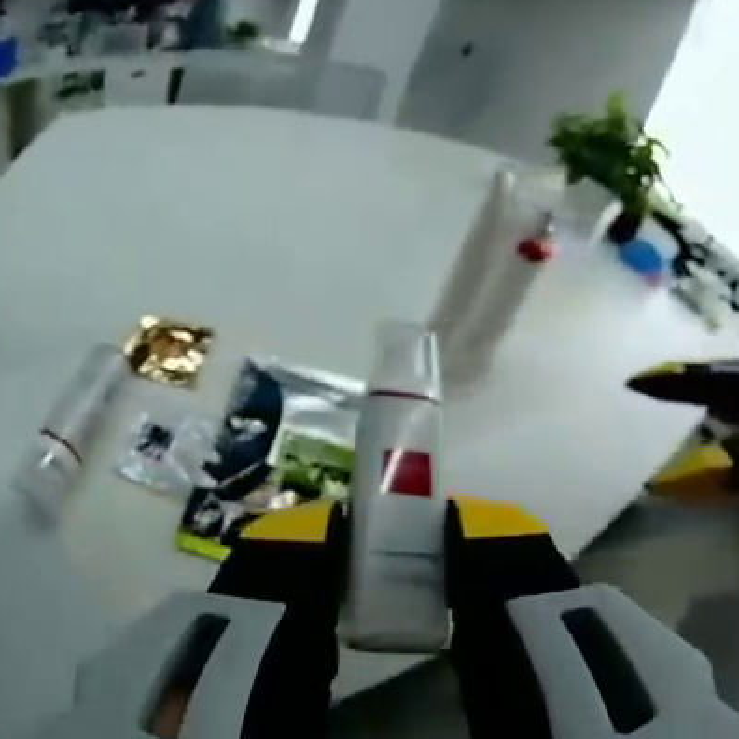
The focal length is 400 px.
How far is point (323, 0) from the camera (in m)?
2.023
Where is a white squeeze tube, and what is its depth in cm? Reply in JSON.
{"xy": [396, 605], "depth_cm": 8.3}
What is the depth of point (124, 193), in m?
0.427
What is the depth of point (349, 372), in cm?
31.4
